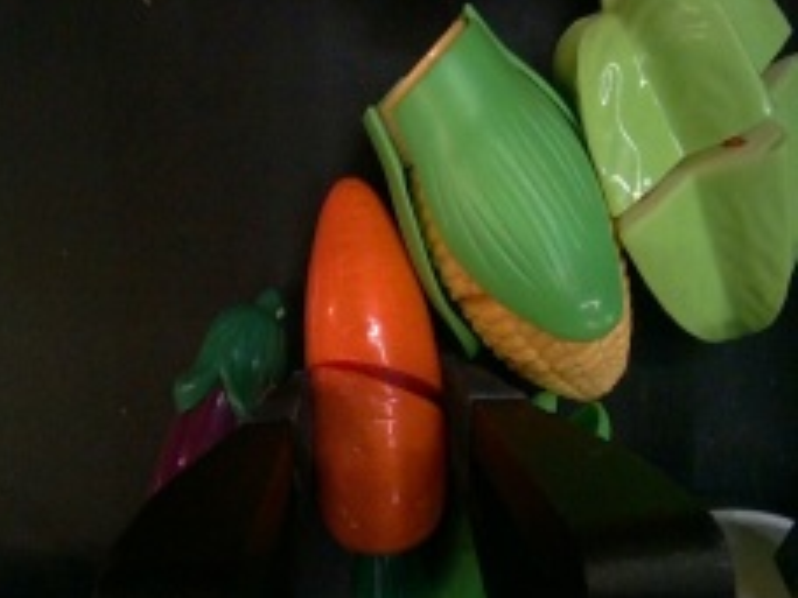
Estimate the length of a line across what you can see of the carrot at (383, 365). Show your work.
Real size ≈ 3.2 cm
Edge pixels: (310, 371), (439, 361)
Apparent size = √((439 - 310)² + (371 - 361)²) = 129 px
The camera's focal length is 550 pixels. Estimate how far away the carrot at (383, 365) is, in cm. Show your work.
Distance from the camera = focal length · real size / apparent size = 550 · 3.2 / 129 = 13.6 cm
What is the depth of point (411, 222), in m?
0.134
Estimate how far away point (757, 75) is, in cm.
11.2
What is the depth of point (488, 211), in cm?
12.1
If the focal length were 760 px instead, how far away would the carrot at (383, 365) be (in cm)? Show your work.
Distance from the camera = focal length · real size / apparent size = 760 · 3.2 / 129 = 18.9 cm
